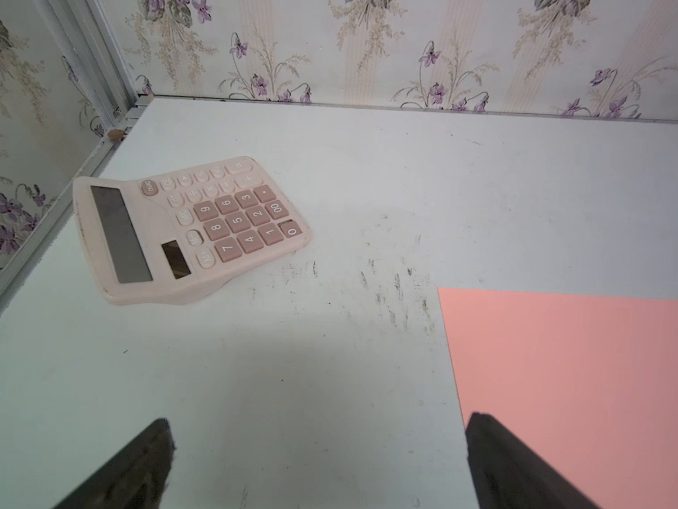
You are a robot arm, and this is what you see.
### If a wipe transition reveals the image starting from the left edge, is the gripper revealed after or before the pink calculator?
After

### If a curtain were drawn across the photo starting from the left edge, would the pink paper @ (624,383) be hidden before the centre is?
No

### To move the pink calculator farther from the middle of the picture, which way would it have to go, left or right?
Left

